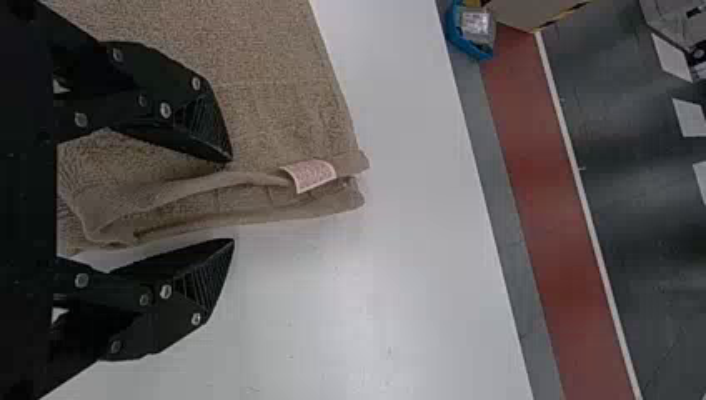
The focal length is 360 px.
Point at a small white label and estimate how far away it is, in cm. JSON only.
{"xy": [312, 172], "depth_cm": 23.3}
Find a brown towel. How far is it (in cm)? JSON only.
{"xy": [295, 125], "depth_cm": 24.3}
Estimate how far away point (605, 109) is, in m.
3.103
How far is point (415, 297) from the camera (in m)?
0.284
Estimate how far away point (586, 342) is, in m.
2.068
